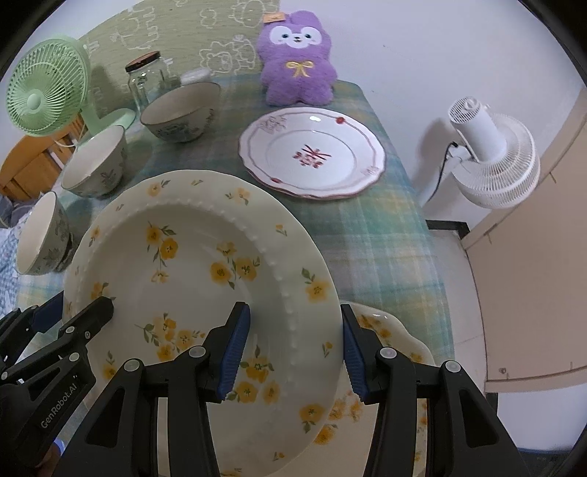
Which is nearer to the camera, would you say: the surface at column 192, row 301 or the surface at column 376, row 185? Tell me briefly.
the surface at column 192, row 301
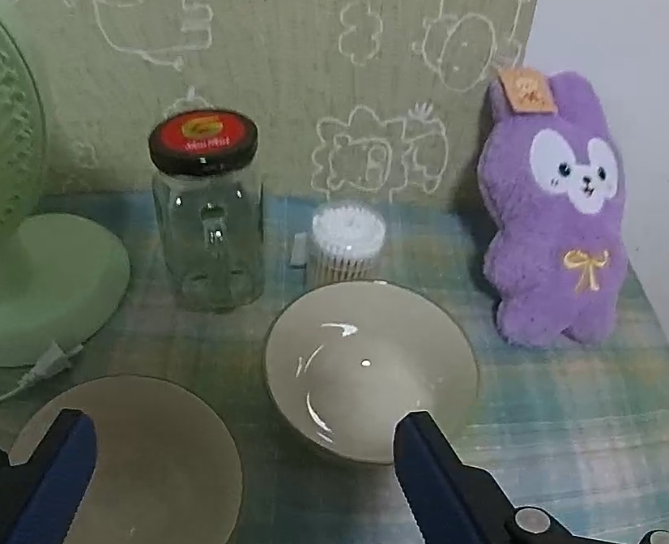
Which is nearer to the camera, would you say: the surface at column 573, row 275 or the surface at column 192, row 409? Tell me briefly.
the surface at column 192, row 409
